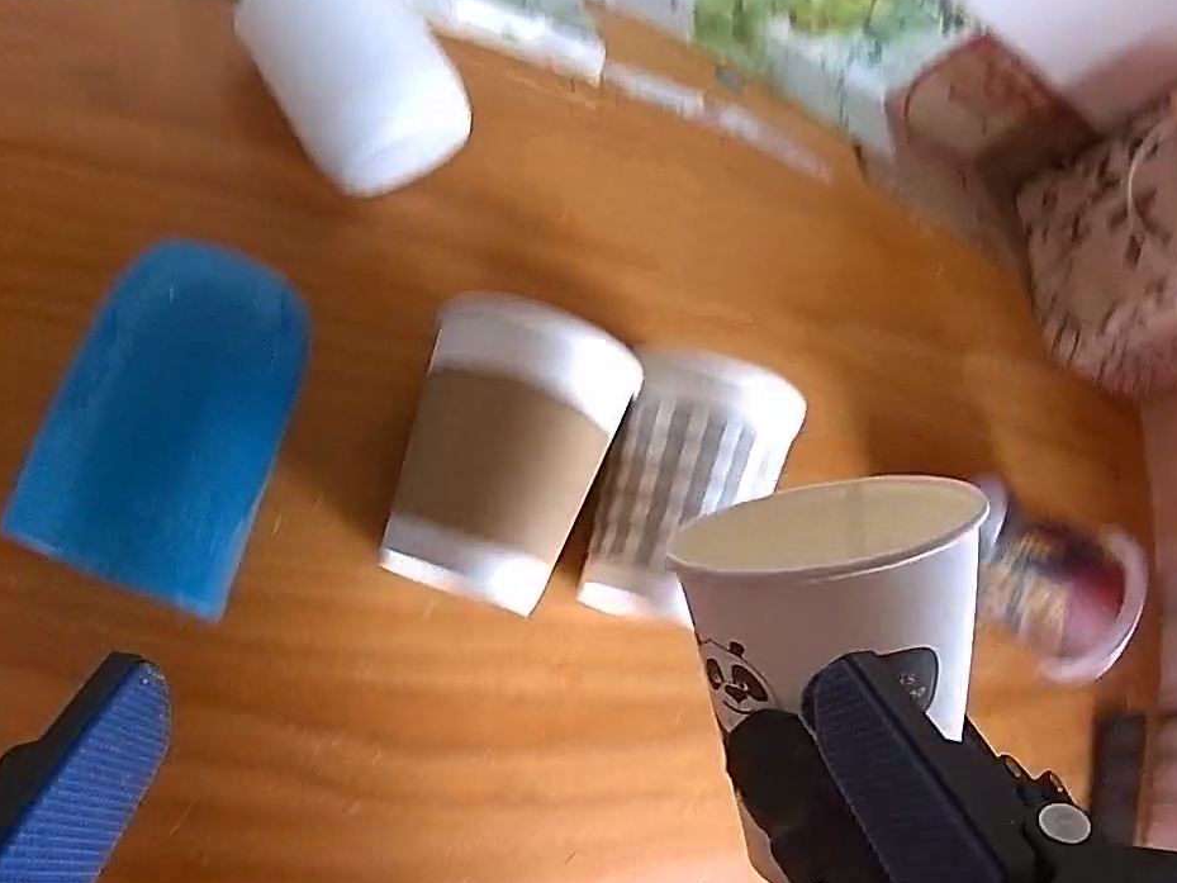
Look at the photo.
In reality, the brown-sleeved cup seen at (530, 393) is 5.8 cm wide.
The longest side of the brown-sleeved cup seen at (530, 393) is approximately 8.8 cm.
